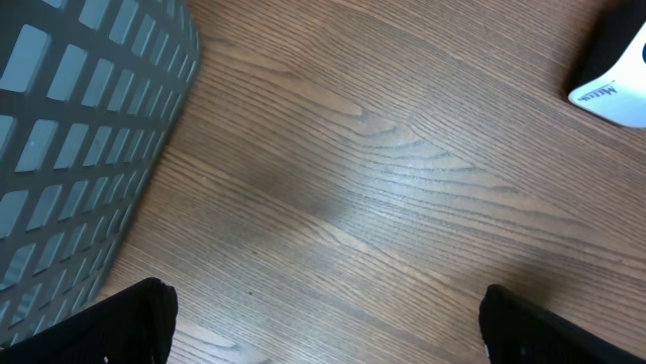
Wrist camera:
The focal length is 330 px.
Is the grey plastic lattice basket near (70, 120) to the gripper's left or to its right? With the gripper as reference, the grey plastic lattice basket near (70, 120) sits to the left.
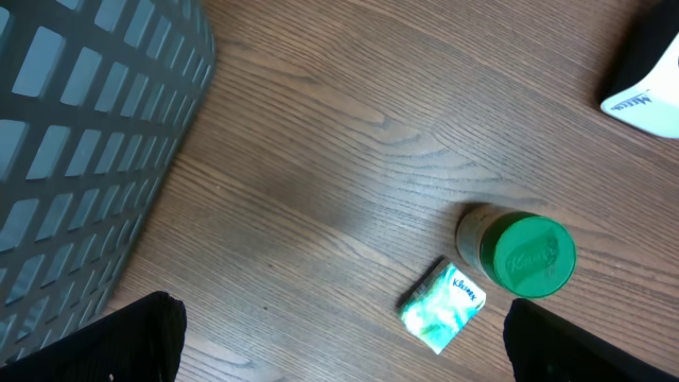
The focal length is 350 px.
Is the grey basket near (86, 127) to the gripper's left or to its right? With the gripper as reference, the grey basket sits to the left.
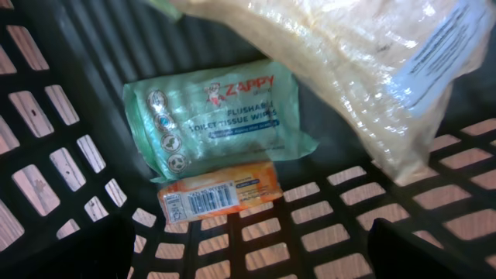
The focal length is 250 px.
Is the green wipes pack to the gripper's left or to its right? With the gripper as reference, the green wipes pack sits to the left.
